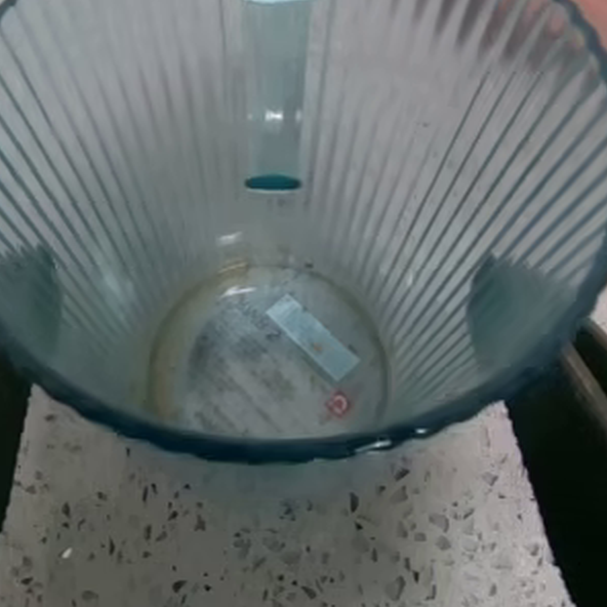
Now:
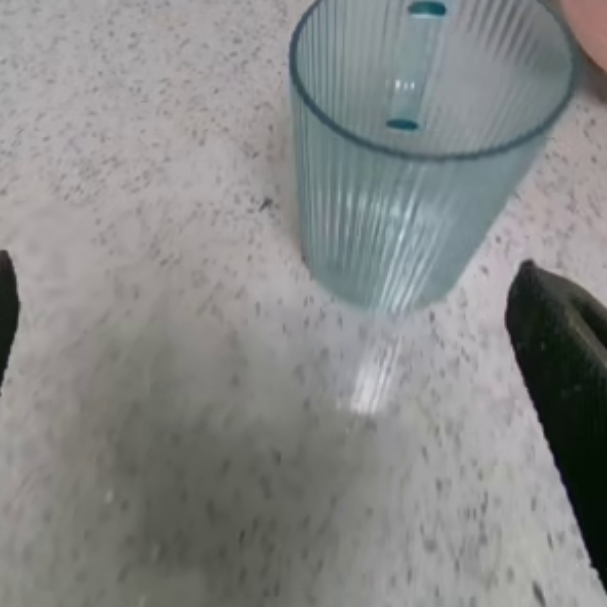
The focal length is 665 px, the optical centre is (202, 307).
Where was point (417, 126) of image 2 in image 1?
[301, 186]
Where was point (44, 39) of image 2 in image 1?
out of view
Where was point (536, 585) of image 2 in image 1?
out of view
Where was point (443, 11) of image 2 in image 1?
out of view
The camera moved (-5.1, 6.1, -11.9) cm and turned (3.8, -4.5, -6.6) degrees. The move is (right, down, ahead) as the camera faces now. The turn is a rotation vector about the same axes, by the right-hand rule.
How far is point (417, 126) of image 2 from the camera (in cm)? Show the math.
Same point in image 1: (301, 186)
Lens distortion: small
Corrected for the turn = (301, 186) rotated by (-3.8, 4.5, 6.6) degrees = (365, 245)
Parallax in y = 245 - 126 = 119 px
Pixels from centre = 245 - 307 = -62 px
Depth = (focal length * move down - pixels from centre * move ahead) / parallax = (665 * 6.1 - (-62) * (-11.9)) / 119 = (4056.5 - 737.8) / 119 = 3318.7 / 119 = 27.9 cm
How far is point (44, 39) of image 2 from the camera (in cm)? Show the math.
Same point in image 1: out of view, so can't triangulate
Estimated depth: about 39.0 cm
